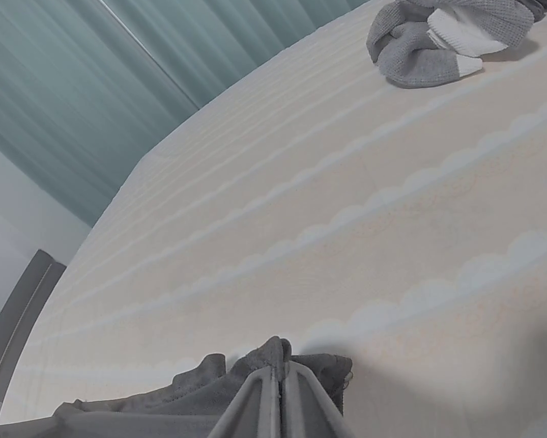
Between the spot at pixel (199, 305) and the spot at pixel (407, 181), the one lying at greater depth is the spot at pixel (199, 305).
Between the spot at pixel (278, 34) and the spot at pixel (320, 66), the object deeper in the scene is the spot at pixel (278, 34).
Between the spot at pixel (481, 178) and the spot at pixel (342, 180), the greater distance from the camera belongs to the spot at pixel (342, 180).
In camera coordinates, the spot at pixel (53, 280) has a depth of 67.8 inches.
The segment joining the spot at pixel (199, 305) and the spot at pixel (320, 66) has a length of 19.1 inches.
